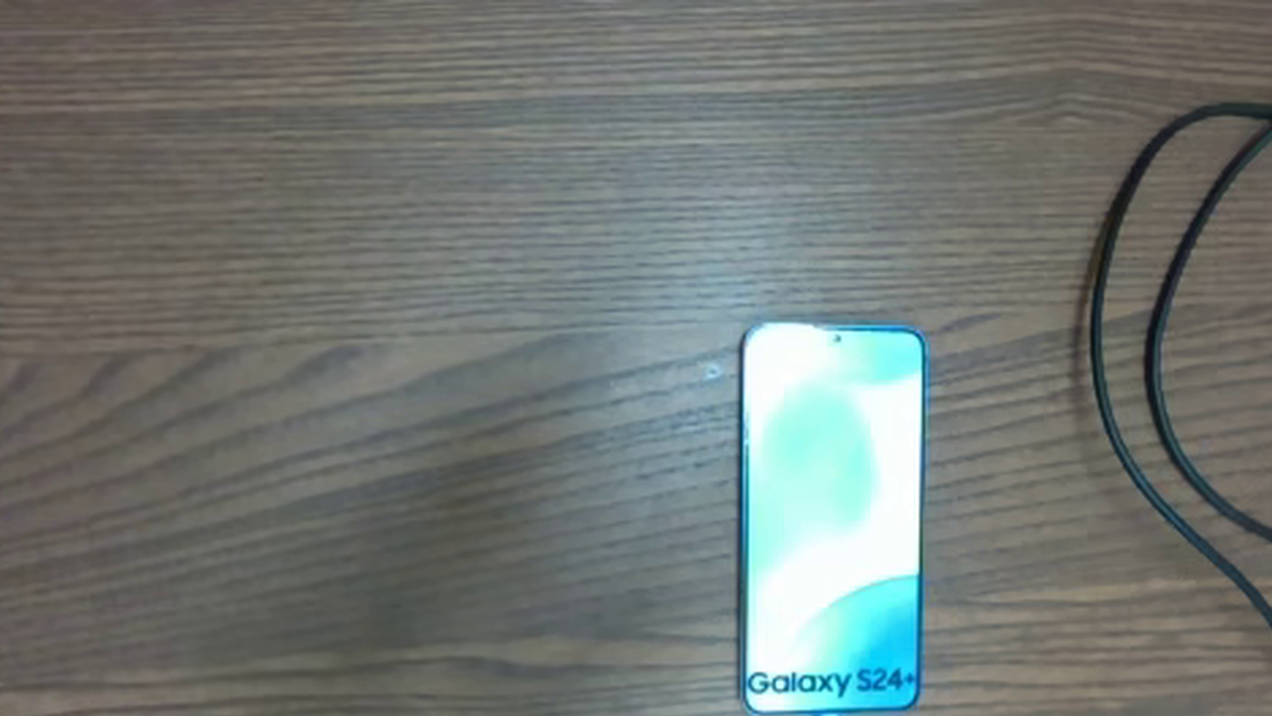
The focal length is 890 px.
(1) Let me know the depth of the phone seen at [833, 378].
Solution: 355 mm.
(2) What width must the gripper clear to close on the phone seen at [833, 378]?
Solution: 74 mm.
